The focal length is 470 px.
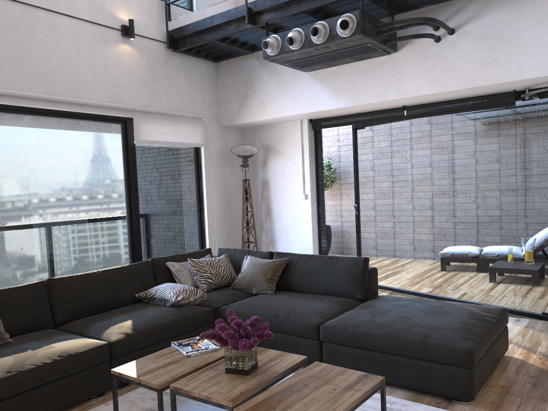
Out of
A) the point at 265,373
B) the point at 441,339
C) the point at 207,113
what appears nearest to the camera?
the point at 265,373

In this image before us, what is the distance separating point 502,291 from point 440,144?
161cm

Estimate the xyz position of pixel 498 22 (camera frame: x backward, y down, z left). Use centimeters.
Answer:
(-380, -152, -180)

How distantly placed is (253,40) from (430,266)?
3109mm

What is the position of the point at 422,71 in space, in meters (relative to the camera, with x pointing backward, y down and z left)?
(-4.19, -1.25, -1.31)

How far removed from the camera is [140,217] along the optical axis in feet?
15.9

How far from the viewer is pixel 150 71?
485 cm

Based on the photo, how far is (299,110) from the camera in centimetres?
498

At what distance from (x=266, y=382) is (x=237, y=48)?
12.5 feet

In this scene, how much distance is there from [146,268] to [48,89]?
173cm

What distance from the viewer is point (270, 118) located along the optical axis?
17.1 ft

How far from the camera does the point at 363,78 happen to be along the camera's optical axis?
4.52 m

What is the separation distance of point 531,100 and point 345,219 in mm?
4787

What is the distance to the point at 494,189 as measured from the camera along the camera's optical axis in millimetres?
4587

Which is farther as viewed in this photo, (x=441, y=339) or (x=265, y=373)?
(x=441, y=339)

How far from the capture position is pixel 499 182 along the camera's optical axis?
179 inches

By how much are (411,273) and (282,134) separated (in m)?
2.20

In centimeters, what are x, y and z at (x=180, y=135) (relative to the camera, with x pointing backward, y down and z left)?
(-517, -84, 102)

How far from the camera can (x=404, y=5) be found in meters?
4.19

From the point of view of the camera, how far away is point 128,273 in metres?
4.05

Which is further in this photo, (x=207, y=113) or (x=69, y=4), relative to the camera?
(x=207, y=113)

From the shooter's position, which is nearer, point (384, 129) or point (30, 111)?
point (30, 111)

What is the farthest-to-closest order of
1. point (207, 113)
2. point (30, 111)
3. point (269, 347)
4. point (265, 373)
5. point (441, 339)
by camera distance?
point (207, 113) > point (30, 111) > point (269, 347) > point (441, 339) > point (265, 373)
